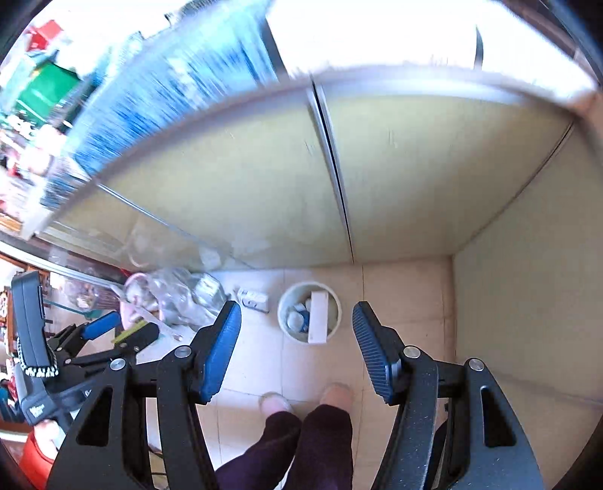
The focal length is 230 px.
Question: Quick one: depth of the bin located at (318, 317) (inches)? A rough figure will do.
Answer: The bin located at (318, 317) sits about 25in away.

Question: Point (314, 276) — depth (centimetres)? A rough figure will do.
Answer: Its depth is about 79cm.

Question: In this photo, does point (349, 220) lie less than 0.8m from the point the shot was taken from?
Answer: yes

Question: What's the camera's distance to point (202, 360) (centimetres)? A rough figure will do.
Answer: About 7cm.

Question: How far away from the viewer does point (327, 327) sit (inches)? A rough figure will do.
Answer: Point (327, 327) sits about 25in away.

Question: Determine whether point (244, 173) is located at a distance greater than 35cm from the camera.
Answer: no

